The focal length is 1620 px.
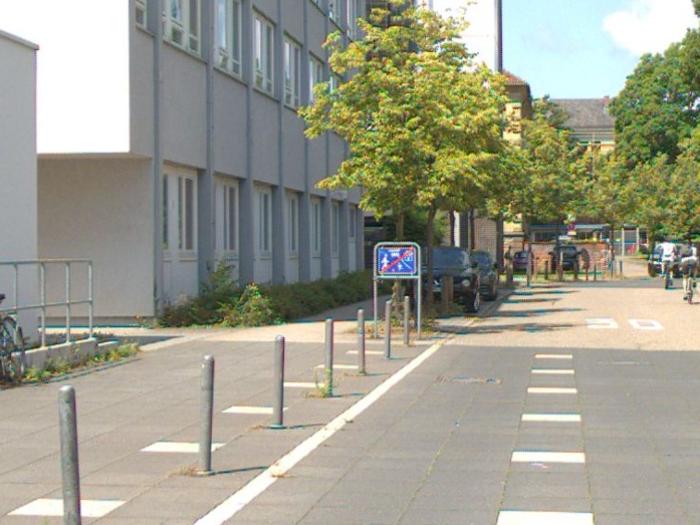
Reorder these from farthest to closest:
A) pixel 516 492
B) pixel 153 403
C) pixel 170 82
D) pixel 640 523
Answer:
pixel 170 82, pixel 153 403, pixel 516 492, pixel 640 523

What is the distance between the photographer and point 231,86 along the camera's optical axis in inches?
1530

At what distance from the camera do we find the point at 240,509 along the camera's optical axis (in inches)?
389

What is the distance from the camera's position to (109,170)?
104 feet

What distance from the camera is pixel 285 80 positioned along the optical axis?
47.5 m

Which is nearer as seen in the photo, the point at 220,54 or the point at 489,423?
the point at 489,423

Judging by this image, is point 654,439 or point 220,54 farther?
point 220,54

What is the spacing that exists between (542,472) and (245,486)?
218 cm

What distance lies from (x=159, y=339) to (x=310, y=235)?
73.2 ft

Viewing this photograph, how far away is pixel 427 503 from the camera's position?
10197mm

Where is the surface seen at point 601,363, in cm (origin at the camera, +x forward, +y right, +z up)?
(2294, 358, -138)

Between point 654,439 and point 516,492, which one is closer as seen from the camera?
point 516,492

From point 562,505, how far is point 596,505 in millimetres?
219

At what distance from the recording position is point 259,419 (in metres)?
15.1

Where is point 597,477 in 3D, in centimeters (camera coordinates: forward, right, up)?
(1134, 174, -144)

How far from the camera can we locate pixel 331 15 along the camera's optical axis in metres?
57.2

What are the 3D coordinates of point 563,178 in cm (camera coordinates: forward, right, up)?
(6938, 923, 345)

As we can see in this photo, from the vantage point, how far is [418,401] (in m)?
16.9

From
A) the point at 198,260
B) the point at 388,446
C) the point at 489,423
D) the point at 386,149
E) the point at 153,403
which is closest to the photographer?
the point at 388,446

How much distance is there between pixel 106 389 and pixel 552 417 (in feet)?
17.3

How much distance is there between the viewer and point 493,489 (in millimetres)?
10649

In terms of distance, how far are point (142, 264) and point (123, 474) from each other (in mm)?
20524

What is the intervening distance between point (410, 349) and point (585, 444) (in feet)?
40.5
